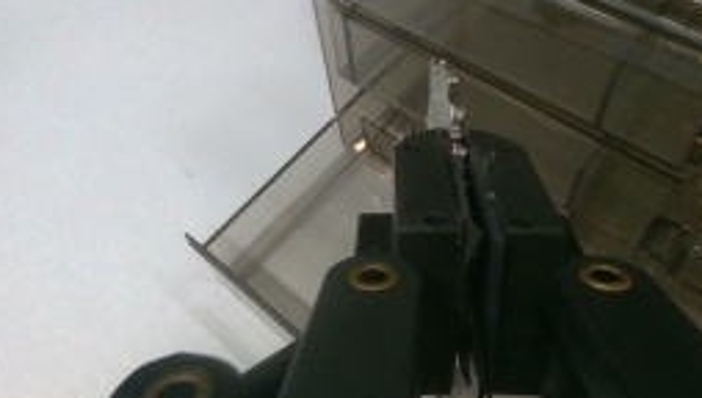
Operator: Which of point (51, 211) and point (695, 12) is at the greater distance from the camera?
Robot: Point (51, 211)
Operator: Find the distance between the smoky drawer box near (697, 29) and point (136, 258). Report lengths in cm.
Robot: 17.5 centimetres
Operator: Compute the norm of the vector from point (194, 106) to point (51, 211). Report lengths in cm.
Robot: 6.2 centimetres
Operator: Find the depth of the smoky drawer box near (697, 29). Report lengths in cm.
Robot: 9.4 centimetres
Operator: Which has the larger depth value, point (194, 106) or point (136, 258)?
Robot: Point (194, 106)
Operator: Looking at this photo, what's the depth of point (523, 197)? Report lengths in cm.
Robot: 8.1 centimetres
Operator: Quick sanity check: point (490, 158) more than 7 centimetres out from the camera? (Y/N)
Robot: Y
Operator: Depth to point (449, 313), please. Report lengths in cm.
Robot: 7.9 centimetres
